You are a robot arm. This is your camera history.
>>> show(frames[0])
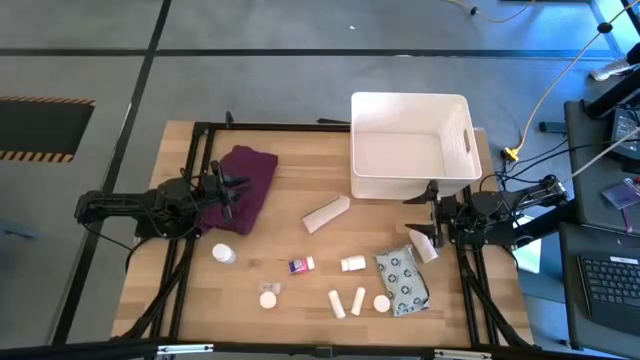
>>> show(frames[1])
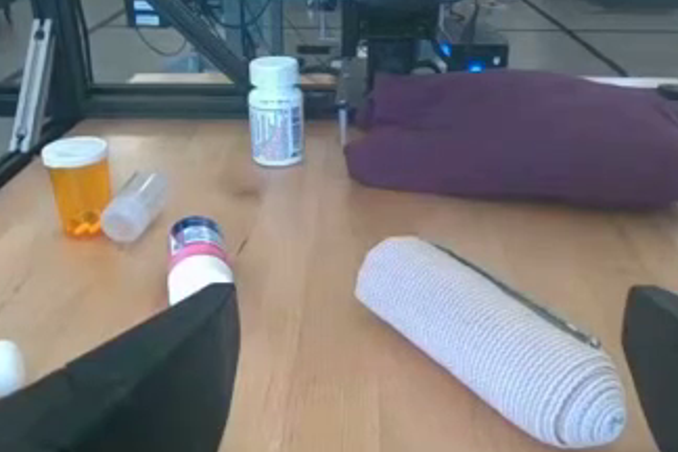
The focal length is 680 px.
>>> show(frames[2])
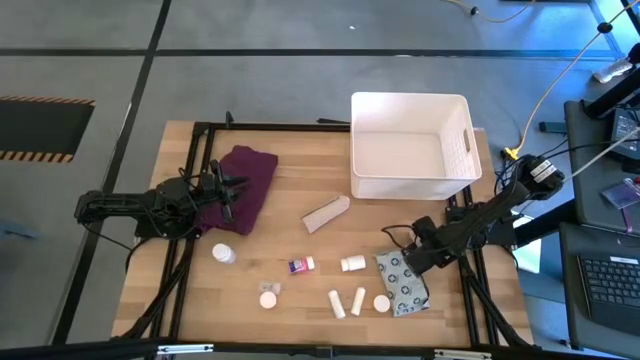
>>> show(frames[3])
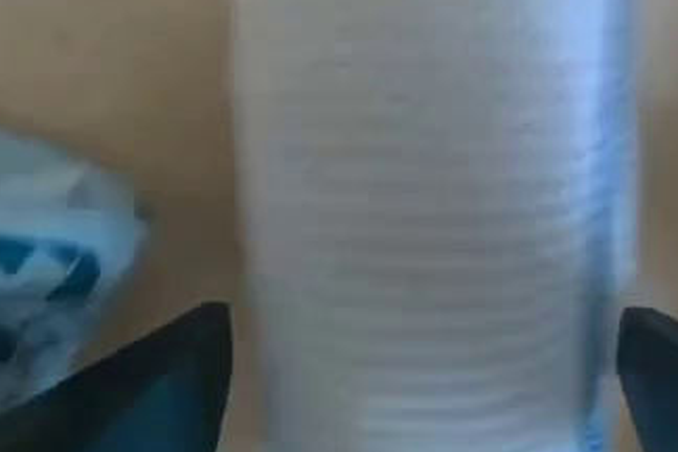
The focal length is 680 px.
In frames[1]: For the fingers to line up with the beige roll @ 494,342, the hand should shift two inches to the right.
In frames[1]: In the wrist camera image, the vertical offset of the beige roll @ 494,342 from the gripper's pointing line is five inches down.
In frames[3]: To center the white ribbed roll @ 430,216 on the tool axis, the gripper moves zero inches to the left and one inch up.
